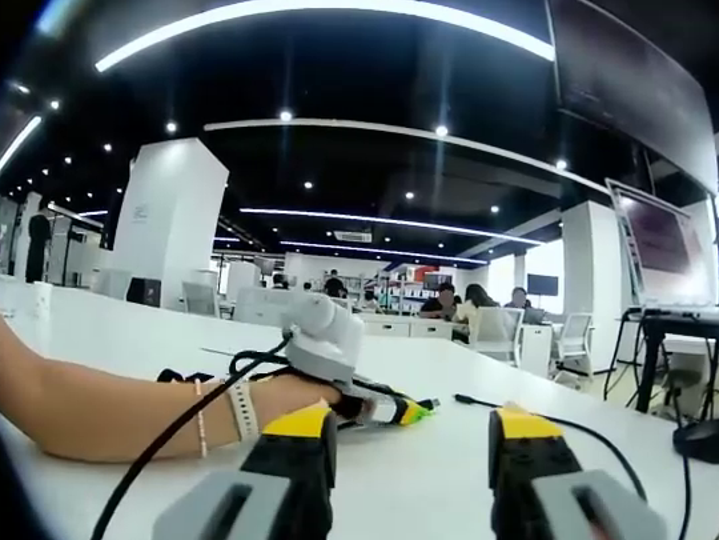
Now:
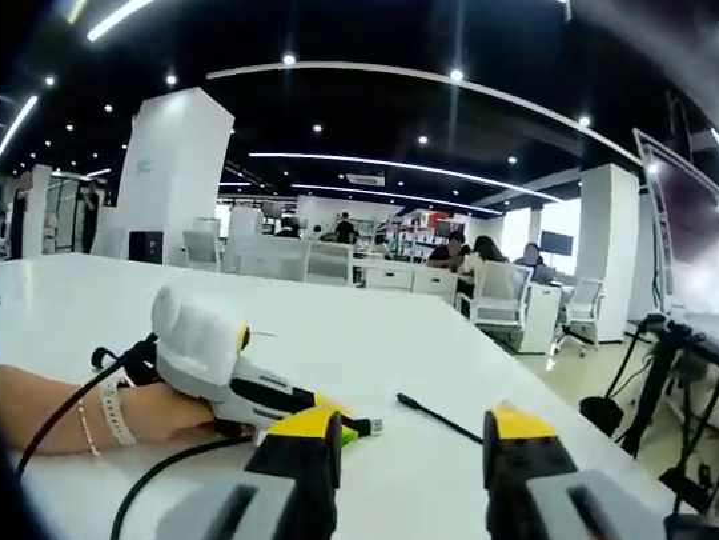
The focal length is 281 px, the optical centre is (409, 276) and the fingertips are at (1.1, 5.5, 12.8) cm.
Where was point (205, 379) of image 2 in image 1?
[345, 363]
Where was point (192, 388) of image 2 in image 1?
[329, 372]
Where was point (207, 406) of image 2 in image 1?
[336, 388]
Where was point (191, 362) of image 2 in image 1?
[335, 349]
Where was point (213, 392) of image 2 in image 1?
[347, 374]
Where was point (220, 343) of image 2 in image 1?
[358, 336]
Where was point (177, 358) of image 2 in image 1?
[324, 347]
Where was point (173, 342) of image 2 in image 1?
[324, 334]
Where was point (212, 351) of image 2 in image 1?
[352, 341]
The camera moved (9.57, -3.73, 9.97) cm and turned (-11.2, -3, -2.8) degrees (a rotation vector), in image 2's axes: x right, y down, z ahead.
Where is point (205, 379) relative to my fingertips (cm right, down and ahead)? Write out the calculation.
In image 1: (345, 363)
Lens distortion: too large to triangulate
Estimated depth ≈ 14.6 cm
Right of the camera ≈ -14.0 cm
Down from the camera ≈ 7.1 cm
From the fingertips = (right, down, depth) − fingertips = (-14.0, 7.1, 14.6) − (1.1, 5.5, 12.8) = (-15.1, 1.6, 1.8) cm
If I closed now, would that point be between the fingertips? no
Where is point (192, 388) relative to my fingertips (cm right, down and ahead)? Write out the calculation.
In image 1: (329, 372)
Lens distortion: too large to triangulate
Estimated depth ≈ 14.3 cm
Right of the camera ≈ -15.4 cm
Down from the camera ≈ 8.0 cm
From the fingertips = (right, down, depth) − fingertips = (-15.4, 8.0, 14.3) − (1.1, 5.5, 12.8) = (-16.5, 2.5, 1.5) cm
If I closed now, would that point be between the fingertips? no
